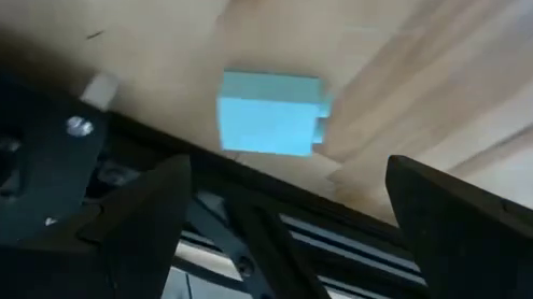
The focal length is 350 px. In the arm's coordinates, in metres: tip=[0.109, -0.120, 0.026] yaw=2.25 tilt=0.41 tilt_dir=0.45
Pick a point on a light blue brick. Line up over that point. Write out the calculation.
Light blue brick: pixel (271, 113)
Going straight down, the gripper lands at: (295, 98)
Error right in the image ≈ -0.009 m
Error up in the image ≈ -0.007 m
Image right, in the arm's axes = (cos(yaw), sin(yaw)) = (cos(2.25), sin(2.25)) = (-0.628, 0.778)
Image up, in the arm's axes = (-sin(yaw), cos(yaw)) = (-0.778, -0.628)
Move = error right × image right + error up × image up = -0.009 × (-0.628, 0.778) + (-0.007) × (-0.778, -0.628) = (0.011, -0.003) m
New position = tip + move = (0.109, -0.120) + (0.011, -0.003) = (0.120, -0.123) m
Length of the move = √(0.011² + (-0.003)²) = 0.011 m
Already lined up (within 0.02 m)? 0.011 < 0.02, so yes
